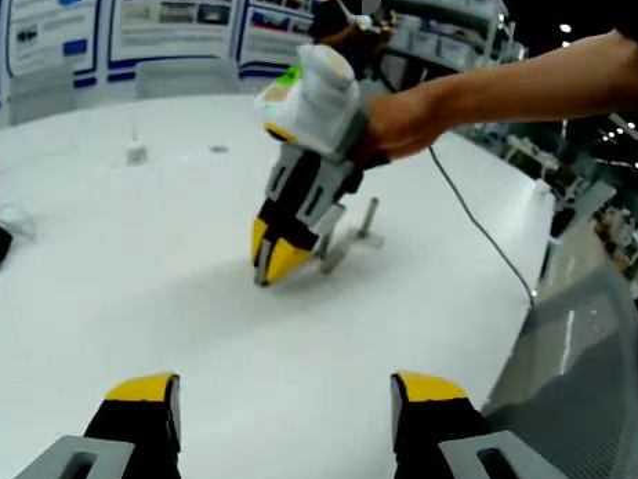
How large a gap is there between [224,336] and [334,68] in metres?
0.225

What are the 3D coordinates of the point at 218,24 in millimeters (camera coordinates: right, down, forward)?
(-692, -1634, 1677)

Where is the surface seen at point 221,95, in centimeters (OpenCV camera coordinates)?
(-36.8, -57.0, 101.1)

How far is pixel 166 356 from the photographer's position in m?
0.200

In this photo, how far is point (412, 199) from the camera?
56.4cm

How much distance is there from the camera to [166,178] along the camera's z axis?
1.355ft

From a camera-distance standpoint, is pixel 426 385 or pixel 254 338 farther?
pixel 254 338

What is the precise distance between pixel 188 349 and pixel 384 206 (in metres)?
0.396

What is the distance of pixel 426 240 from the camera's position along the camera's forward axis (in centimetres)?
44.5

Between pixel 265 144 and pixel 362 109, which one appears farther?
pixel 265 144

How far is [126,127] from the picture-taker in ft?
1.886

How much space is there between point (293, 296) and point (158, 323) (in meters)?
0.134

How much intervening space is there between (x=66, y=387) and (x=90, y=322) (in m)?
0.069

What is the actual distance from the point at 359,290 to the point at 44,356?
0.324 meters

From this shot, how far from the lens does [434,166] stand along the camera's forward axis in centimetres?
82.5

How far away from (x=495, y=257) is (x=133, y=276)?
0.554 metres

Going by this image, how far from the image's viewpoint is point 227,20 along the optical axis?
5.567 feet

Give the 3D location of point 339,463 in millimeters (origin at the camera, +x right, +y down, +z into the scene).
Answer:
(20, 161, 168)

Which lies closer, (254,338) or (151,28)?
(254,338)

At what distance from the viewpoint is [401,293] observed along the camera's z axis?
333mm

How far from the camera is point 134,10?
120.2 centimetres

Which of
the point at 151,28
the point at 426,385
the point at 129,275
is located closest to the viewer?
the point at 426,385

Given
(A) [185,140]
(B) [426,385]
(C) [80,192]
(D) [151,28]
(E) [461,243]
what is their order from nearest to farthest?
(B) [426,385] < (C) [80,192] < (E) [461,243] < (A) [185,140] < (D) [151,28]
